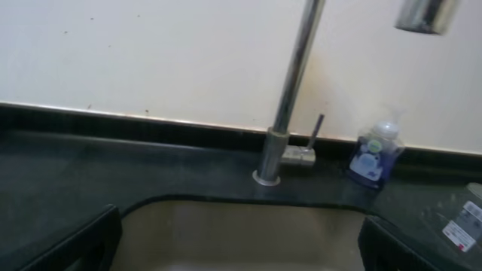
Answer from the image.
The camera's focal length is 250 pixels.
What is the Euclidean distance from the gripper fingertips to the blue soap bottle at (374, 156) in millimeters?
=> 441mm
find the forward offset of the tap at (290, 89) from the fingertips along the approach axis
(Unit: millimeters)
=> 290mm
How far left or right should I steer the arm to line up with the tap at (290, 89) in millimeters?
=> right by 55mm
